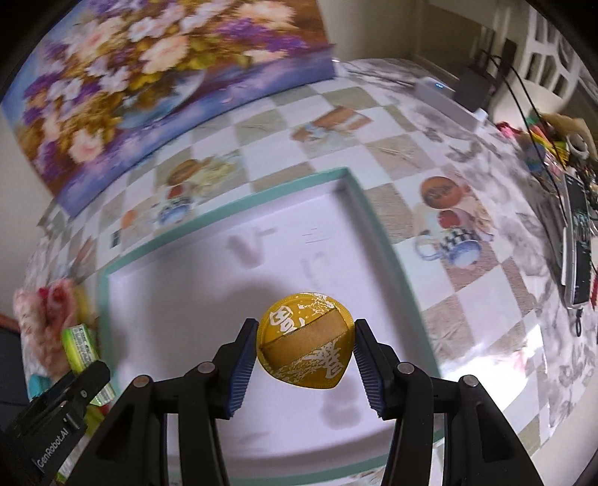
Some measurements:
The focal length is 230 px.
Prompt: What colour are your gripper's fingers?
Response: My gripper's fingers are black.

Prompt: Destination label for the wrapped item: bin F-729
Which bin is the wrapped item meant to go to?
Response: The wrapped item is meant to go to bin F-729.

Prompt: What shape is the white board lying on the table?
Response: Rectangular.

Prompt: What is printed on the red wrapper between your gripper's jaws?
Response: The wrapper is yellow, not red.

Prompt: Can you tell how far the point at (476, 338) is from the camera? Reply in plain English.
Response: Estimated at 15.1cm.

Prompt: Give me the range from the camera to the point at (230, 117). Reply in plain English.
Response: Depth: 28.2cm.

